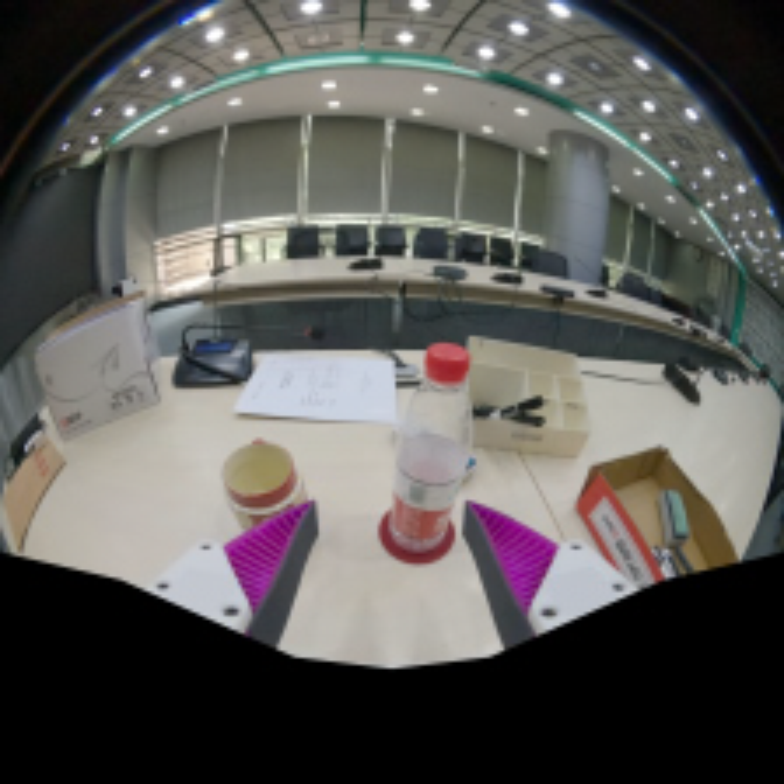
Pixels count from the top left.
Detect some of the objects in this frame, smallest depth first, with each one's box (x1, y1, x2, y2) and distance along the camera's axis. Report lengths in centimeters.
1. plastic bottle: [388, 343, 472, 556]; 21.4 cm
2. red round coaster: [378, 511, 455, 564]; 31.7 cm
3. beige organizer box: [469, 336, 592, 458]; 49.9 cm
4. white paper sheet: [234, 357, 396, 424]; 58.1 cm
5. black office chair: [616, 273, 651, 301]; 279.1 cm
6. black office chair: [528, 248, 567, 280]; 300.7 cm
7. black office chair: [287, 224, 322, 259]; 368.5 cm
8. black office chair: [336, 224, 368, 256]; 408.5 cm
9. black office chair: [413, 228, 448, 259]; 429.6 cm
10. black office chair: [374, 224, 406, 256]; 433.4 cm
11. black office chair: [455, 231, 486, 262]; 475.0 cm
12. black office chair: [490, 238, 514, 266]; 496.9 cm
13. black office chair: [518, 242, 539, 270]; 503.8 cm

